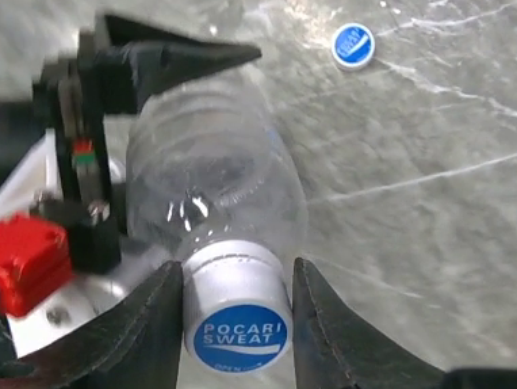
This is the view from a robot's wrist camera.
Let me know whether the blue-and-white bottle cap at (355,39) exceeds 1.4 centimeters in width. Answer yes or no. Yes.
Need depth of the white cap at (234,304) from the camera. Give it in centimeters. 13.0 centimeters.
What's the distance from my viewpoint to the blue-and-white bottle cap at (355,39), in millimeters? 361 millimeters.
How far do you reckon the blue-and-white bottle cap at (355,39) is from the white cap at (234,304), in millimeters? 278 millimeters.
